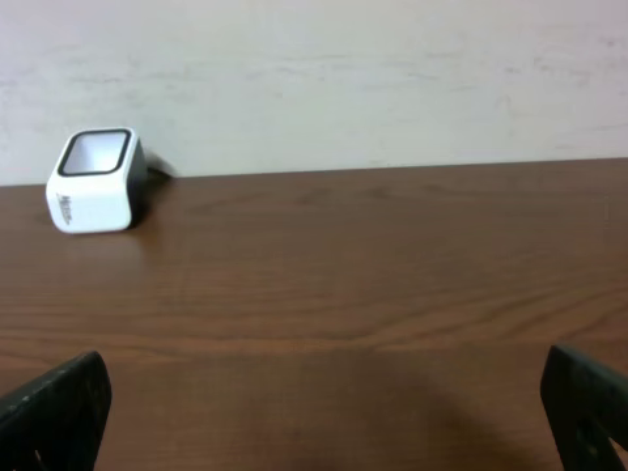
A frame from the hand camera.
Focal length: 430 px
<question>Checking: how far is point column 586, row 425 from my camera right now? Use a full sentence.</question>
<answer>From the viewpoint of this photo, point column 586, row 425 is 3.2 in away.</answer>
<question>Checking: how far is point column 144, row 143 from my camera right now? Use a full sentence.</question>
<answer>From the viewpoint of this photo, point column 144, row 143 is 22.7 in away.</answer>
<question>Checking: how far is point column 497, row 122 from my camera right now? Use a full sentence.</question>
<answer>From the viewpoint of this photo, point column 497, row 122 is 22.2 in away.</answer>
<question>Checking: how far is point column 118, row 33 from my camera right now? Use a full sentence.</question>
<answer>From the viewpoint of this photo, point column 118, row 33 is 20.0 in away.</answer>
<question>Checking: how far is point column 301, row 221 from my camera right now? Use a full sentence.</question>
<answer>From the viewpoint of this photo, point column 301, row 221 is 18.8 in away.</answer>
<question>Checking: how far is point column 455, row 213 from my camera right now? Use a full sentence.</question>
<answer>From the viewpoint of this photo, point column 455, row 213 is 18.8 in away.</answer>
